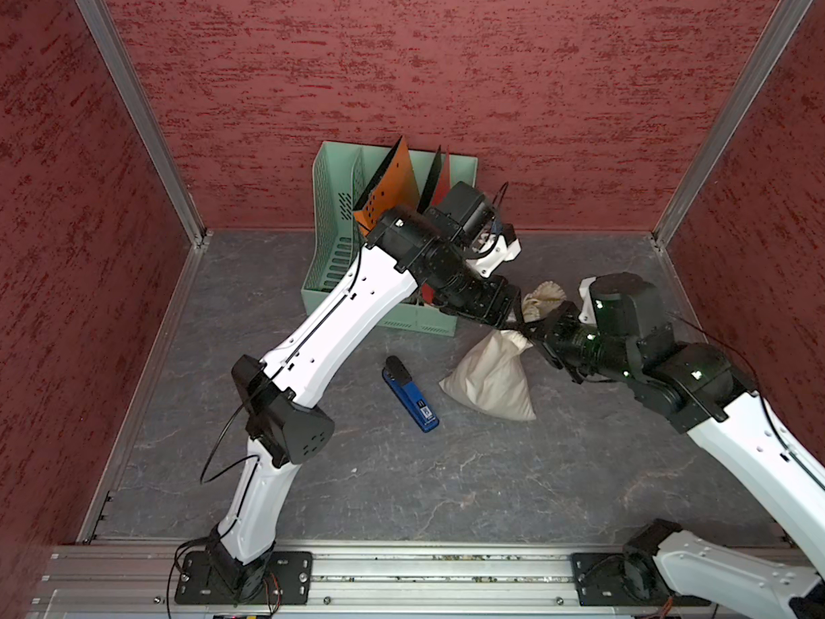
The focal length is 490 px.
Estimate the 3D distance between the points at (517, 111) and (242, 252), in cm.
71.6
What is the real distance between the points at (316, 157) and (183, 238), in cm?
47.1
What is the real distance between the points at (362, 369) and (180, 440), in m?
0.358
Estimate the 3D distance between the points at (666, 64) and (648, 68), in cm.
3.1
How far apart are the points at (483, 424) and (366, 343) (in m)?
0.288
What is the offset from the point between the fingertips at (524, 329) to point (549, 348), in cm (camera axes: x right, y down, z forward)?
0.8, 1.4, -10.1
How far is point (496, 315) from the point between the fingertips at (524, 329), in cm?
10.3
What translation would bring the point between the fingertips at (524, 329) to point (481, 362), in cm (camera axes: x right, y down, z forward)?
-5.3, 6.1, 7.1
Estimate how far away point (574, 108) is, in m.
1.000
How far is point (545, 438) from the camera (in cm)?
90.5
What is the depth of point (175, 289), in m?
1.177
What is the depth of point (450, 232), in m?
0.575
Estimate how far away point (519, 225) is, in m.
1.245
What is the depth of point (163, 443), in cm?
89.3
